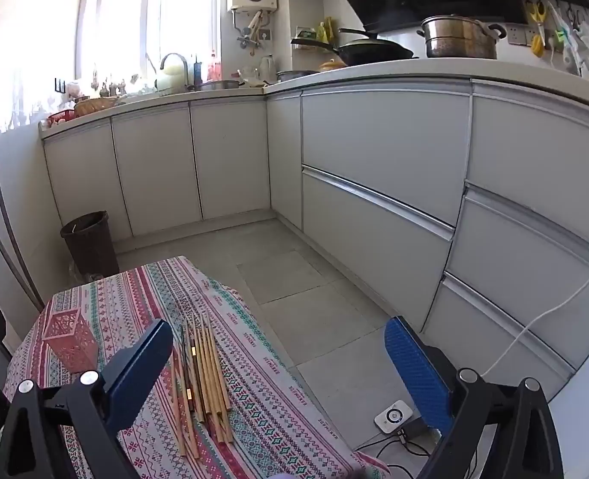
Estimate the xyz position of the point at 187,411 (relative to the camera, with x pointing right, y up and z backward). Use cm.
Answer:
(-15.3, -25.0, -30.2)

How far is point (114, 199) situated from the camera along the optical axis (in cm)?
109.5

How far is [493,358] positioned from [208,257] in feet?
3.90

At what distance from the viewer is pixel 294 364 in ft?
2.25

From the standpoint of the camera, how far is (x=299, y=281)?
1.04 metres

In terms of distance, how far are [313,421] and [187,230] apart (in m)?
1.26

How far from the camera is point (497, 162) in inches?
14.68

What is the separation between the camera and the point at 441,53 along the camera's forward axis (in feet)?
1.81

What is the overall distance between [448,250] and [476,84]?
372 millimetres

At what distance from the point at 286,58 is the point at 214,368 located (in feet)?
5.84

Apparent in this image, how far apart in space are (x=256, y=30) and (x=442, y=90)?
162.7 cm

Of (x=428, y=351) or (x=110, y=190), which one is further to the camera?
(x=110, y=190)

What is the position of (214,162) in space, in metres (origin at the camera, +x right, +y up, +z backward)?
(-0.408, 0.397, -1.276)

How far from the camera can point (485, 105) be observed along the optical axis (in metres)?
0.35

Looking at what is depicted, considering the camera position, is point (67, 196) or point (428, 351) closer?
point (428, 351)

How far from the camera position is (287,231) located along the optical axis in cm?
143.9

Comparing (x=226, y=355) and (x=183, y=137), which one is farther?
(x=183, y=137)

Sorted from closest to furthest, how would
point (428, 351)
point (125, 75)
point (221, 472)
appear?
point (428, 351) → point (221, 472) → point (125, 75)

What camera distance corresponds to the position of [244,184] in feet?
4.60

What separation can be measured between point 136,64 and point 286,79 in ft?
3.70

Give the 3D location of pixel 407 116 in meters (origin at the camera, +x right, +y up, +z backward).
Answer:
(0.276, 0.297, -0.548)

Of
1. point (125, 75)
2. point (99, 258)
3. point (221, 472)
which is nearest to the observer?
point (221, 472)

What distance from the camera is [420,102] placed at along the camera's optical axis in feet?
1.64
